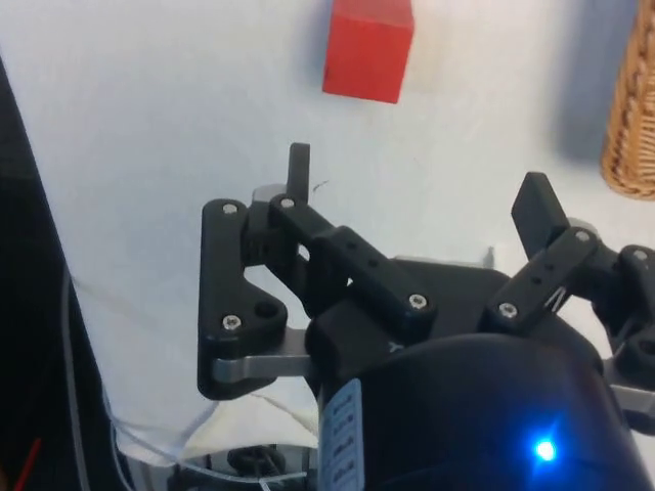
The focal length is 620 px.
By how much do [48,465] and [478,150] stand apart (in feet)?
2.767

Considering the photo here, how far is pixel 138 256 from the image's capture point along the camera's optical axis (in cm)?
55.6

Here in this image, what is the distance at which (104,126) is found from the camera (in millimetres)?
471

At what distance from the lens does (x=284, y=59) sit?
430 mm

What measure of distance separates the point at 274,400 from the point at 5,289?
0.786 m

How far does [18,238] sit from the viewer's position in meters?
1.290

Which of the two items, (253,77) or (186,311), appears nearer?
(253,77)

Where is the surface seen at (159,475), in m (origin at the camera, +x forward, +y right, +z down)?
(0.796, -0.217, 0.278)

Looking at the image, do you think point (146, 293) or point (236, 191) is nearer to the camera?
point (236, 191)

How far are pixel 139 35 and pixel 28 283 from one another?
0.941 metres

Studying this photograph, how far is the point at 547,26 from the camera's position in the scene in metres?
0.407

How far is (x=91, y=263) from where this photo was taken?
0.564 meters

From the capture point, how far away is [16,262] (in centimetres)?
125.4

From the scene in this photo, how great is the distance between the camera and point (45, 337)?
114.6 cm

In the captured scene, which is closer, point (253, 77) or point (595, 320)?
point (253, 77)

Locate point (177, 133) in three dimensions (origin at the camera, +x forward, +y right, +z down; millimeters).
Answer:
(472, -115, -93)

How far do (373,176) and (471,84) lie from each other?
0.331 ft

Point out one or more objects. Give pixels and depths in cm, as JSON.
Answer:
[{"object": "red block", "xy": [367, 52], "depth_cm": 37.5}]
